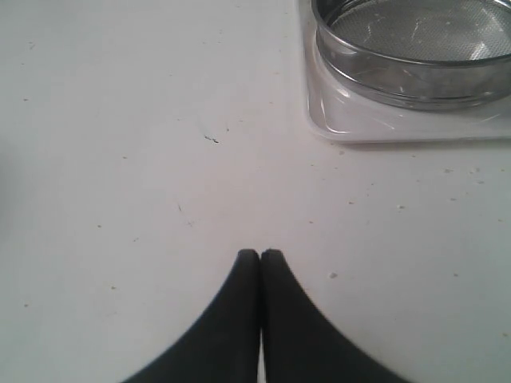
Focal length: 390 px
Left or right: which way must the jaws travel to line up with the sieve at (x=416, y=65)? right
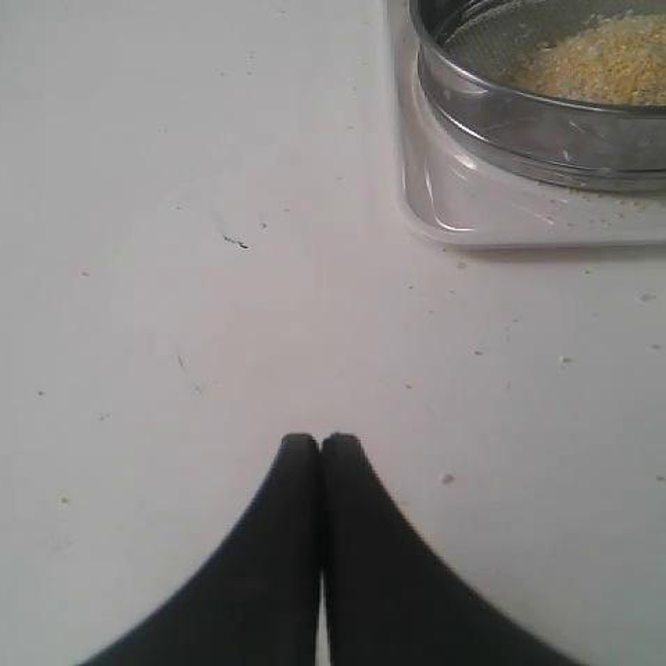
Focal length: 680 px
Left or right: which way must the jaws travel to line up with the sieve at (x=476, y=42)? right
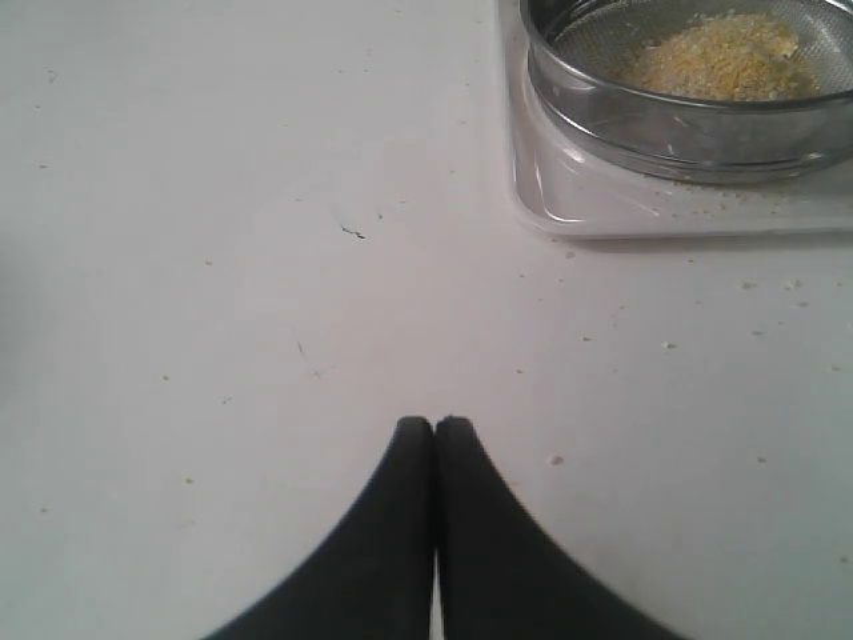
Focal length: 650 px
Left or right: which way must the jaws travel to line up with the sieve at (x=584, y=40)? right
